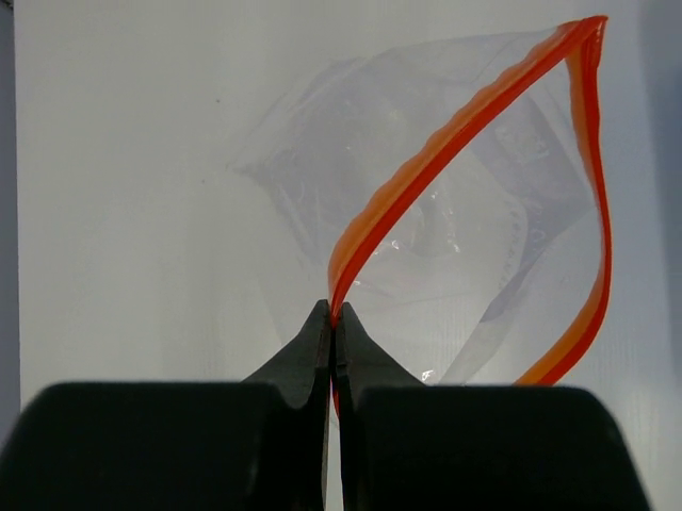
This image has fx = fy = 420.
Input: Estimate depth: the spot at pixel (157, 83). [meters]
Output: about 0.481 meters
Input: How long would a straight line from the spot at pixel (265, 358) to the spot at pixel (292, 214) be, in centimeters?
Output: about 16.2 centimeters
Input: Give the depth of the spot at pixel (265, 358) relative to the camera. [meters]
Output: about 0.461 meters
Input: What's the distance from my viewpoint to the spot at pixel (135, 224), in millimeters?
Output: about 485 millimeters
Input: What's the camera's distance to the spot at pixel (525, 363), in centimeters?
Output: about 41.3 centimeters
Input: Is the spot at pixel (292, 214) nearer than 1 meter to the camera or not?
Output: yes
